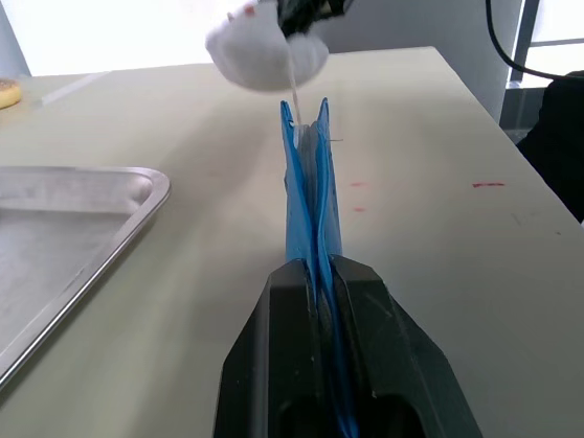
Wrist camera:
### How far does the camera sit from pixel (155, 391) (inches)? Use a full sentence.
Pixel (155, 391) appears at a camera distance of 6.5 inches.

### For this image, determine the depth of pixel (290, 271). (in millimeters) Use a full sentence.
Pixel (290, 271) appears at a camera distance of 84 millimeters.

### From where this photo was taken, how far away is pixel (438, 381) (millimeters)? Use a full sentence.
From where the picture was taken, pixel (438, 381) is about 62 millimeters away.

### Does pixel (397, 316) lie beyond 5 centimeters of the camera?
Yes.

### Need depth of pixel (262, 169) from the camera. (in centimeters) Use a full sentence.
Pixel (262, 169) lies at roughly 33.6 centimeters from the camera.

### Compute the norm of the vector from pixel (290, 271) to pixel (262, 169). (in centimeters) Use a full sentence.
The straight-line distance between pixel (290, 271) and pixel (262, 169) is 25.9 centimeters.

